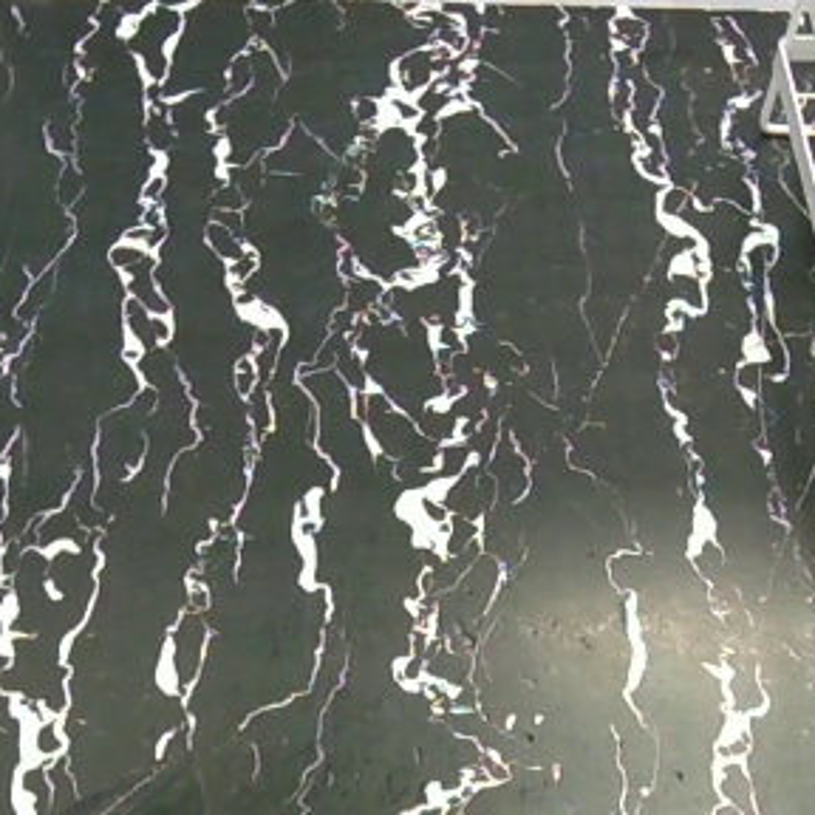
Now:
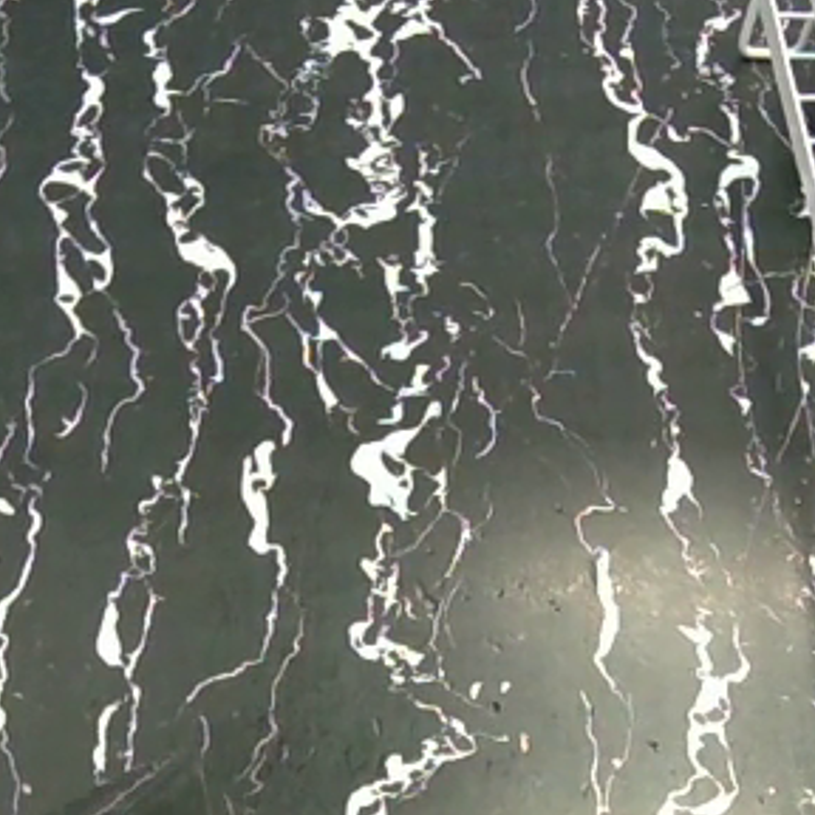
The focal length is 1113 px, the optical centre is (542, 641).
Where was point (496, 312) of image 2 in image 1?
[532, 369]
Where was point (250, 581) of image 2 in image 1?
[300, 618]
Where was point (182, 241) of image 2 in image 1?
[239, 302]
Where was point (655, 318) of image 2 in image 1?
[681, 375]
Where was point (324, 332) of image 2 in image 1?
[370, 386]
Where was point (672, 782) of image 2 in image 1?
[696, 811]
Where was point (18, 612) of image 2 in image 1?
[82, 644]
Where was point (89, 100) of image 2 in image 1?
[154, 173]
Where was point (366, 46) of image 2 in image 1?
[411, 123]
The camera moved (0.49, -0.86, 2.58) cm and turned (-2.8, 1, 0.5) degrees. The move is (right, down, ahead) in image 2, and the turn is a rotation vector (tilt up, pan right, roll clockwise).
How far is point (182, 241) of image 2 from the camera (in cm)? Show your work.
Same point in image 1: (239, 302)
Lens distortion: small
Without the rotation = (239, 302) rotated by (2.8, -1, -0.5) degrees = (210, 243)
Parallax in x = 210 - 182 = 28 px
Pixels from centre = 210 - 542 = -332 px
Depth = (focal length * move right - pixels from centre * move ahead) / parallax = (1113 * 0.49 - (-332) * 2.58) / 28 = (545.37 - (-856.56)) / 28 = 1401.93 / 28 = 50.1 cm
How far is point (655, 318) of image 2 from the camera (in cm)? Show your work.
Same point in image 1: (681, 375)
Lens distortion: small
Without the rotation = (681, 375) rotated by (2.8, -1, -0.5) degrees = (660, 316)
Parallax in x = 660 - 655 = 5 px, too small to triangulate
Depth ≈ 51.1 cm
